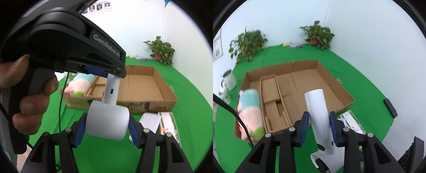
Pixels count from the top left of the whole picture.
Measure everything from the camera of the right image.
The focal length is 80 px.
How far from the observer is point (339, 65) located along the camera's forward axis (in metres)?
0.796

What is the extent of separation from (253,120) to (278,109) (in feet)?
0.436

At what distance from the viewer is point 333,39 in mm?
1058

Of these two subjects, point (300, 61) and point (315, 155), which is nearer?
point (315, 155)

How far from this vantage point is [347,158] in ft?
0.137

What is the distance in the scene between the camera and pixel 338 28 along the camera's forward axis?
2.922ft

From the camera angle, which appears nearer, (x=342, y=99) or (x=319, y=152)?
(x=319, y=152)

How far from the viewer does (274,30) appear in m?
0.862

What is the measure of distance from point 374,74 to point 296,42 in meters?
1.283

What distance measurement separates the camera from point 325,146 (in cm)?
10.8

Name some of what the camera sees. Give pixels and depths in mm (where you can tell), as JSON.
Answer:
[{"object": "green-printed carton", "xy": [354, 122], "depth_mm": 321}, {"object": "cardboard box", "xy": [306, 63], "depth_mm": 564}, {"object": "black bar", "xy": [390, 107]}]

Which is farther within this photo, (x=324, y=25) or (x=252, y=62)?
(x=324, y=25)

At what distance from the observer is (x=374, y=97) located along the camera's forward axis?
1.789 ft

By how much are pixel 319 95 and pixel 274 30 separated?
139.3cm

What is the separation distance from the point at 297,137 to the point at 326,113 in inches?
2.17

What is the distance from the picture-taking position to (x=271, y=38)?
0.932 metres

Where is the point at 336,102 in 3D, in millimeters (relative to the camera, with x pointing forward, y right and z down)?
(426, 91, 58)

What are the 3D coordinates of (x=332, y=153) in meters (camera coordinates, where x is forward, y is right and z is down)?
(0.108, 0.023, 0.104)
